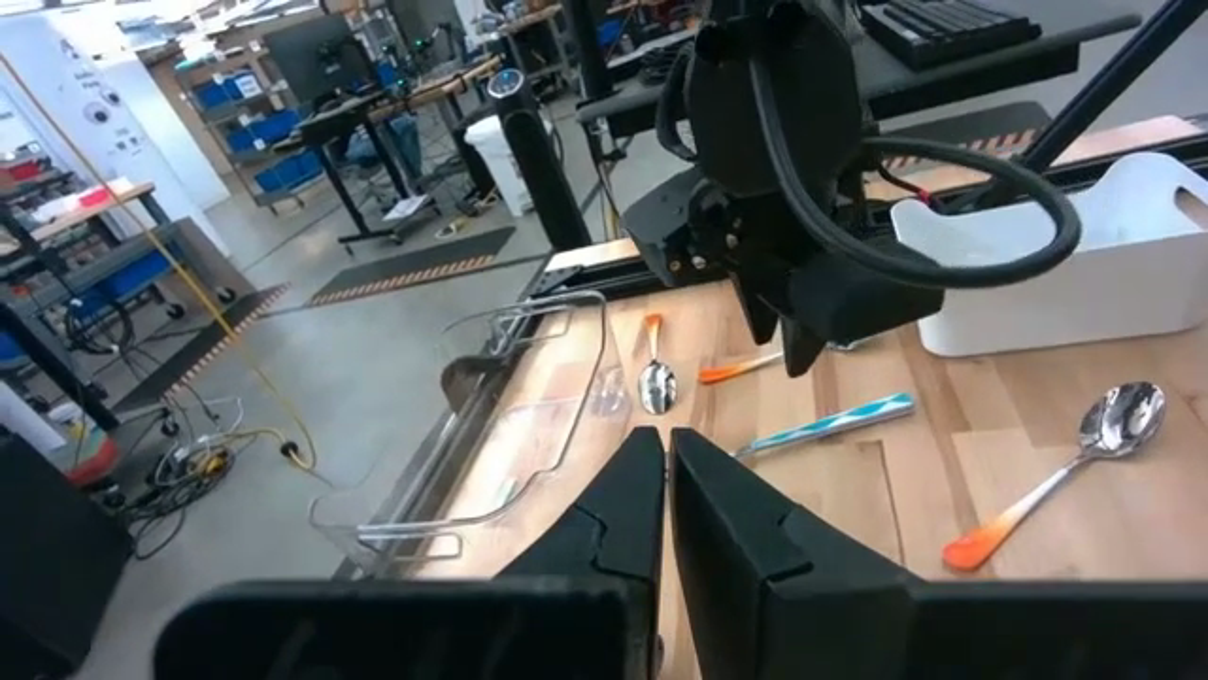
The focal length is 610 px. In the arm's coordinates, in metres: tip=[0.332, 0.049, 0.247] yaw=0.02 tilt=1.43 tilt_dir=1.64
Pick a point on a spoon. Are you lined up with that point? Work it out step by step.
Spoon: pixel (1122, 422)
Going straight down, the gripper lands: below the picture
Offset right in the picture: about 0.234 m
Offset up in the picture: about 0.207 m
Picture right, in the arm's axes = (cos(yaw), sin(yaw)) = (cos(0.02), sin(0.02)) = (1.000, 0.020)
Picture up, in the arm's axes = (-sin(yaw), cos(yaw)) = (-0.020, 1.000)
Move = offset right * picture right + offset up * picture up = 0.234 * (1.000, 0.020) + 0.207 * (-0.020, 1.000) = (0.230, 0.212) m
Target = tip + move = (0.332, 0.049) + (0.230, 0.212) = (0.562, 0.261) m
Distance to move = sqrt(0.230^2 + 0.212^2) = 0.313 m
Lined up (within 0.02 m)? 0.313 >= 0.02, so no
